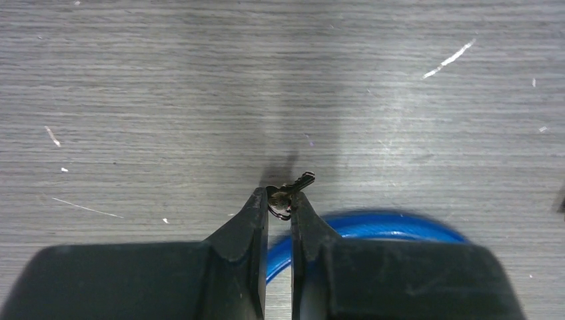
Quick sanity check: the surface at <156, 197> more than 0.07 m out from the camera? yes
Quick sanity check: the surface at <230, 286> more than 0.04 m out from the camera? yes
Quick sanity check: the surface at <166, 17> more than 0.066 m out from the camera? yes
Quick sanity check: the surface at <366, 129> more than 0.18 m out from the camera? no
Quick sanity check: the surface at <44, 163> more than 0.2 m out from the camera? no
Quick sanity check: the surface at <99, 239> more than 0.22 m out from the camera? no
